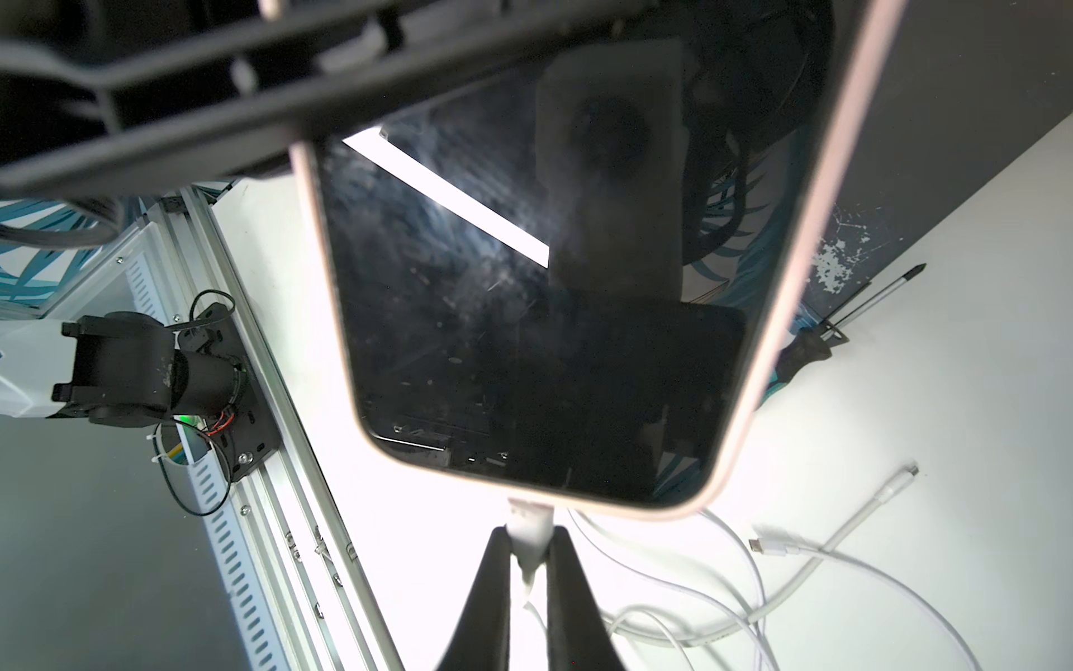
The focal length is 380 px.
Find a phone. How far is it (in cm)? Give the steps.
Position in the image: (571, 222)
Edges: (361, 127), (803, 285)
Size in the image = √((803 - 361)² + (285 - 127)²) = 469 px
Physical size ≈ 7.0 cm
Depth = focal length × physical size / size in the image = 380 × 7.0 / 469 = 5.7 cm
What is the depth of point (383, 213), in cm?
6.2
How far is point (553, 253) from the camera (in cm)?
6.1
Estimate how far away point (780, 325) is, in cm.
5.8
